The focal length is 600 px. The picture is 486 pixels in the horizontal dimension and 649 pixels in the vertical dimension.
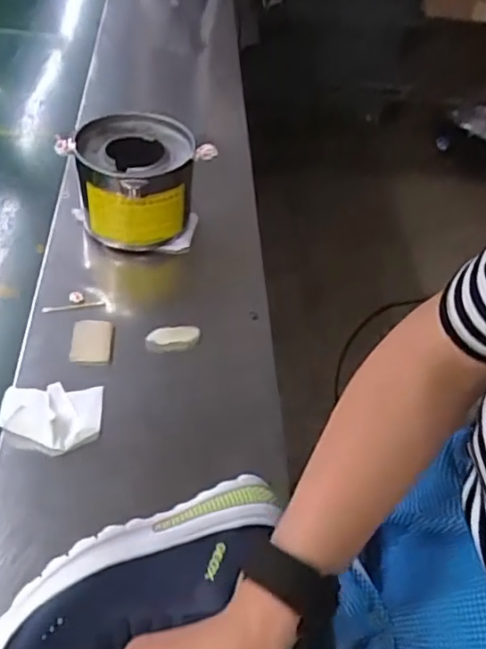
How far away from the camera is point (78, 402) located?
23.22 inches

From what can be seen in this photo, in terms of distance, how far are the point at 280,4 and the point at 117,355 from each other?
1277 mm

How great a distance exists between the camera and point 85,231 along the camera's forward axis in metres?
0.738

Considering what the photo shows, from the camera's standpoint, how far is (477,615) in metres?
0.355

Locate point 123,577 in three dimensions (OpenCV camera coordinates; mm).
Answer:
(-81, 171, 414)

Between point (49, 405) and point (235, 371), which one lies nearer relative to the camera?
point (49, 405)

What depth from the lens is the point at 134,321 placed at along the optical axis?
2.201ft

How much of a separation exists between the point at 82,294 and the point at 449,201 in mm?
1542

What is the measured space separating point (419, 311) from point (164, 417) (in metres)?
0.320

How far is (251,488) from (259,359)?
197 millimetres

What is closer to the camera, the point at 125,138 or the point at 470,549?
the point at 470,549

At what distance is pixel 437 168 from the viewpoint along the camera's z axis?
6.333ft

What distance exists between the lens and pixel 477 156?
194.7cm

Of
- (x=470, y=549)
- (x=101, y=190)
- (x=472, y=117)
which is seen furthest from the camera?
(x=472, y=117)

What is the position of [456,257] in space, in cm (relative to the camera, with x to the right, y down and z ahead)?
(69.6, -22.0, 197.2)

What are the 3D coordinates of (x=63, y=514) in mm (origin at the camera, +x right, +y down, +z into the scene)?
(-156, 165, 529)

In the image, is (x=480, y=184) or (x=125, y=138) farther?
(x=480, y=184)

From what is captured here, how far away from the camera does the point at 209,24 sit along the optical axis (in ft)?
4.892

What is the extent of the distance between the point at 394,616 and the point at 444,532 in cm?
6.3

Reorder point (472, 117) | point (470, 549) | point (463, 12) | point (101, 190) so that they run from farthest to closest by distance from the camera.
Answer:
point (472, 117)
point (463, 12)
point (101, 190)
point (470, 549)

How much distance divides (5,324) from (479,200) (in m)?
1.682

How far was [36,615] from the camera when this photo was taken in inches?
15.53

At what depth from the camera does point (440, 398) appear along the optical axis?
0.356 m
